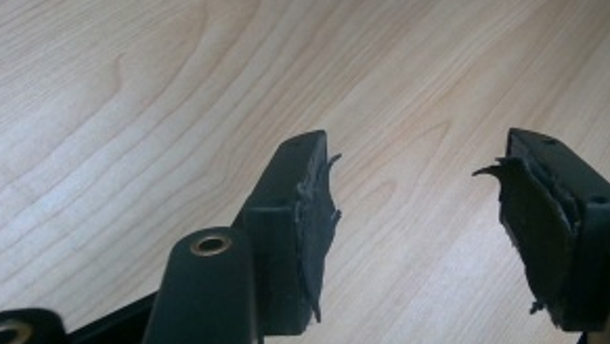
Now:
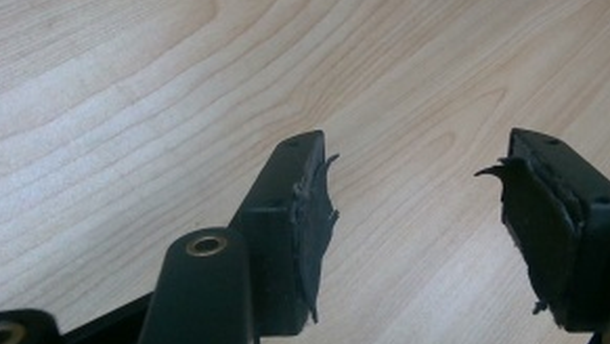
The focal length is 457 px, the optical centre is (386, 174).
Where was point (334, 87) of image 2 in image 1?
[257, 149]
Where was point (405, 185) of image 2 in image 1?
[343, 246]
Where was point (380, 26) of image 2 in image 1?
[305, 72]
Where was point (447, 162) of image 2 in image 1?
[388, 214]
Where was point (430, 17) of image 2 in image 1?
[361, 53]
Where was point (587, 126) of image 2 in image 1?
hidden
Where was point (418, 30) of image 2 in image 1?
[348, 70]
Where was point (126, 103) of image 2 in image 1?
[26, 203]
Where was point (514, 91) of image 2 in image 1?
[459, 122]
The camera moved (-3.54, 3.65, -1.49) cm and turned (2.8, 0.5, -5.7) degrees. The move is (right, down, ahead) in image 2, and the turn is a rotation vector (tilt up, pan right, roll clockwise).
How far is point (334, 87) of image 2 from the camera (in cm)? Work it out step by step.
Same point in image 1: (257, 149)
Lens distortion: small
With the camera's turn undone = (257, 149) rotated by (-2.8, -0.5, 5.7) degrees = (255, 158)
Shift in x = 255 − 334 = -79 px
Pixels from centre = 255 − 386 = -131 px
Depth = (focal length × move right − pixels from centre × move ahead) ÷ shift = (457 × (-3.54) − (-131) × (-1.49)) ÷ (-79) = (-1617.78 − 195.19) ÷ (-79) = -1812.97 ÷ (-79) = 22.9 cm
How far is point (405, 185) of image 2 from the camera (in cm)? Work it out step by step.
Same point in image 1: (343, 246)
Lens distortion: small
With the camera's turn undone = (343, 246) rotated by (-2.8, -0.5, 5.7) degrees = (330, 264)
Shift in y = 264 − 185 = 79 px
Pixels from centre = 264 − 174 = 90 px
Depth = (focal length × move down − pixels from centre × move ahead) ÷ shift = (457 × 3.65 − 90 × (-1.49)) ÷ 79 = (1668.05 − (-134.1)) ÷ 79 = 1802.15 ÷ 79 = 22.8 cm
